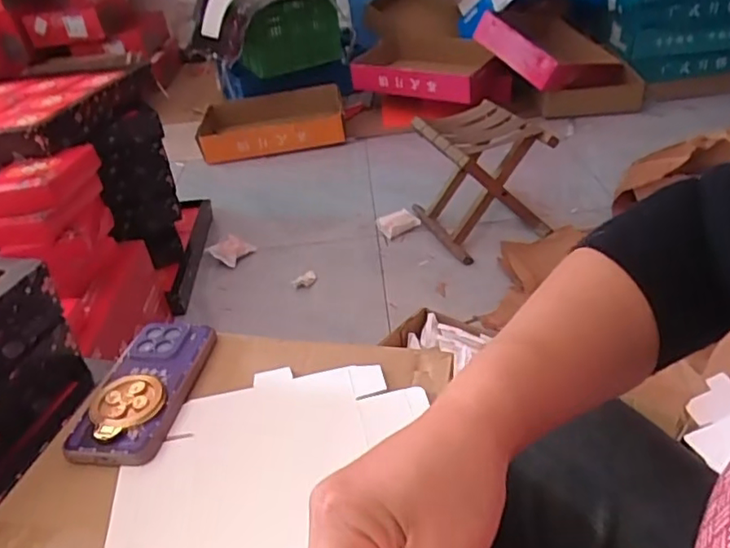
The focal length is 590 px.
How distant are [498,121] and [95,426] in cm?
112.9

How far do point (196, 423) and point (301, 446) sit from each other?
0.300 ft

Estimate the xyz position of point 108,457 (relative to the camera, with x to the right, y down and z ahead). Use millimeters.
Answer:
(-191, 136, 440)

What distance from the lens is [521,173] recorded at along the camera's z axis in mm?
1622

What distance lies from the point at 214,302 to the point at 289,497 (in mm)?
986

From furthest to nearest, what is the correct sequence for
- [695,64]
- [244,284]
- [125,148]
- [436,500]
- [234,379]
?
1. [695,64]
2. [244,284]
3. [125,148]
4. [234,379]
5. [436,500]

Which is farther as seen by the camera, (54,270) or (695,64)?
(695,64)

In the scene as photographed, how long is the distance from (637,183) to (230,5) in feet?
4.560

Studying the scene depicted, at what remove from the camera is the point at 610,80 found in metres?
2.090

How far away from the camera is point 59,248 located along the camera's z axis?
3.065 feet

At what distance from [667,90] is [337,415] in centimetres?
196.7

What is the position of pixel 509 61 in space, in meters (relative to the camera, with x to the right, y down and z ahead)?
(0.457, -0.671, 1.865)

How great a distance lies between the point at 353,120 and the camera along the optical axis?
6.682 feet

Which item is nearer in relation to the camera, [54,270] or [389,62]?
[54,270]

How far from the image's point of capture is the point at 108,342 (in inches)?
39.91

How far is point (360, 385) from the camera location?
0.484 m

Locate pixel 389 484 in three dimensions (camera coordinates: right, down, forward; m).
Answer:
(0.010, 0.082, 0.229)

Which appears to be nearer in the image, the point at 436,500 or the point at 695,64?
the point at 436,500

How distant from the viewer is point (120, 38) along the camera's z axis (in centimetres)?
237.7

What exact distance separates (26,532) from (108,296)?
26.86 inches

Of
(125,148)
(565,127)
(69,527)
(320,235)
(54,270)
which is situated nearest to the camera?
(69,527)

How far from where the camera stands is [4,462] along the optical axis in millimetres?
462

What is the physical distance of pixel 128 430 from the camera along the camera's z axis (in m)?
0.453
